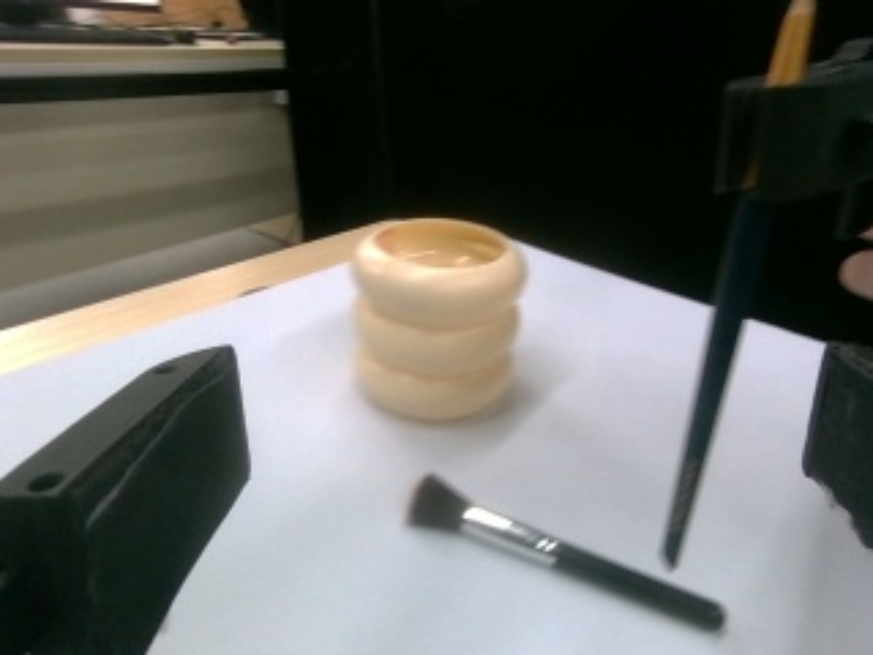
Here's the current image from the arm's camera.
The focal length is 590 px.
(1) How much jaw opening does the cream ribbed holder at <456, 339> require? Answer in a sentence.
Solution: For the cream ribbed holder at <456, 339>, the width is 3.7 in.
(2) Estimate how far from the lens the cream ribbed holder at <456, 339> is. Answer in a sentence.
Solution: The depth at the cream ribbed holder at <456, 339> is 12.9 in.
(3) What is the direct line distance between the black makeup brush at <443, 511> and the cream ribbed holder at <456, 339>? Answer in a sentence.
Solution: The direct distance between the black makeup brush at <443, 511> and the cream ribbed holder at <456, 339> works out to 3.7 in.
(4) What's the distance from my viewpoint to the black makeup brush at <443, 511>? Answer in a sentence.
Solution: In camera coordinates, the black makeup brush at <443, 511> has a depth of 11.1 in.
